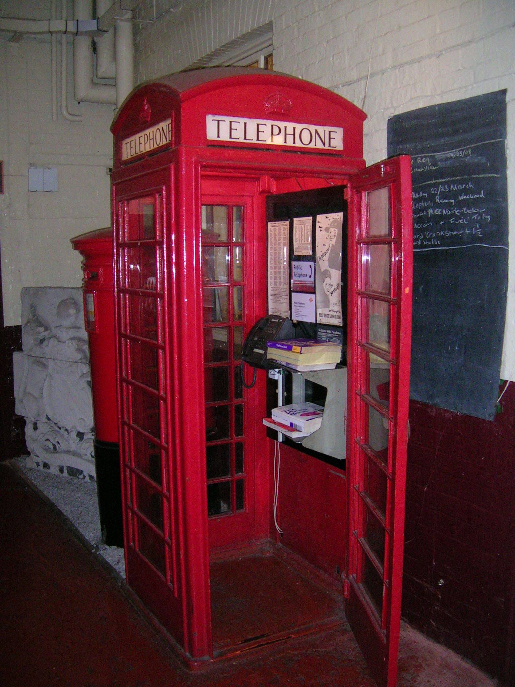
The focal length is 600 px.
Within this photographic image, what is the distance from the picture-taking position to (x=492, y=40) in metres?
2.55

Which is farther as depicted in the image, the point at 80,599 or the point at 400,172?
the point at 80,599

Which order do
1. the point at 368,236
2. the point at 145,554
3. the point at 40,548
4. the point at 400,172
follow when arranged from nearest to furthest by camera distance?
1. the point at 400,172
2. the point at 368,236
3. the point at 145,554
4. the point at 40,548

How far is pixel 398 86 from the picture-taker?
119 inches

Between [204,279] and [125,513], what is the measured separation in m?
1.51

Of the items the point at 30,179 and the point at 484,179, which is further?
the point at 30,179

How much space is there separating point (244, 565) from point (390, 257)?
95.8 inches

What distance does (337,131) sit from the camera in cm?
300

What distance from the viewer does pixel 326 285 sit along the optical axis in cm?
341

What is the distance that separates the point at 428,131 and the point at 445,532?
77.3 inches

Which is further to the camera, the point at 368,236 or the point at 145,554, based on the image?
the point at 145,554

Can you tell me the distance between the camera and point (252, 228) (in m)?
3.82

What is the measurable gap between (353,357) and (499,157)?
115 cm

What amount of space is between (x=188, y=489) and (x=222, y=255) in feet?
5.17

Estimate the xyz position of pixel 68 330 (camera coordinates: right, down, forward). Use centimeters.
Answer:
(-173, -12, 546)

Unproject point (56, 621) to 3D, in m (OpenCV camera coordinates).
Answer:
(-1.15, 1.59, 3.42)

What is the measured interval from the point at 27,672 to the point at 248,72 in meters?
3.13

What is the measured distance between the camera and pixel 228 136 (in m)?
2.76

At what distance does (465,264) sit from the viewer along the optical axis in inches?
108

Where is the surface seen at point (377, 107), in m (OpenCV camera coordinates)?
(0.64, -1.25, 3.18)

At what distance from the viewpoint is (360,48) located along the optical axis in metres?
3.27

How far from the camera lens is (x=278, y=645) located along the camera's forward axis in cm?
318

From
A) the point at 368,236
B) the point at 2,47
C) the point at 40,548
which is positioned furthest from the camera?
the point at 2,47
